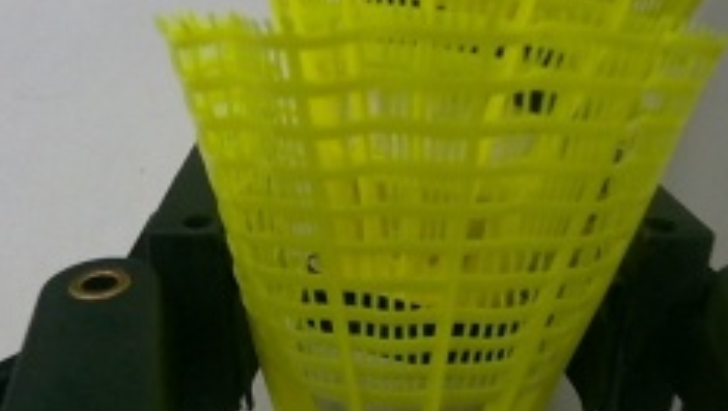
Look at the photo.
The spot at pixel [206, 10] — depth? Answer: About 20.0 centimeters
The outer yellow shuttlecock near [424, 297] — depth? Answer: About 6.8 centimeters
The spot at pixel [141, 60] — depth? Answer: About 19.2 centimeters
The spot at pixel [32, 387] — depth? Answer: About 6.1 centimeters
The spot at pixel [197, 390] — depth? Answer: About 8.9 centimeters
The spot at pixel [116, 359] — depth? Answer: About 6.5 centimeters
